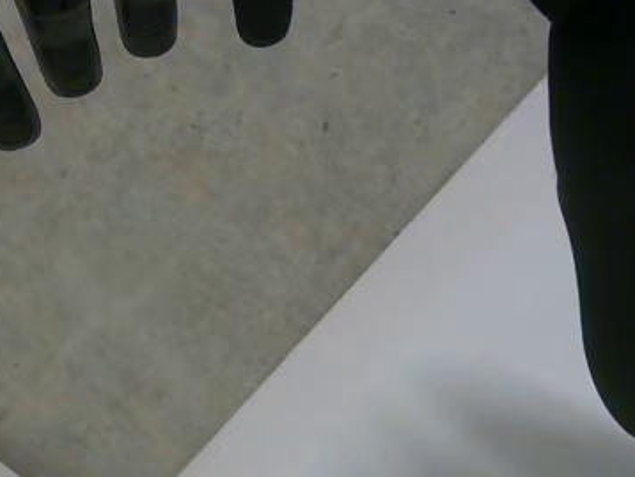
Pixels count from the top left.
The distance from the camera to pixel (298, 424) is forty-four centimetres.
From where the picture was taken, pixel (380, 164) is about fifty-six centimetres away.
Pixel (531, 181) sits forty-four centimetres from the camera.
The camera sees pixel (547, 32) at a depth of fifty-seven centimetres.
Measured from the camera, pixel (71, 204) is fifty-one centimetres away.
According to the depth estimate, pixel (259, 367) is fifty-five centimetres from the camera.
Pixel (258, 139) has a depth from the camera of fifty-four centimetres.
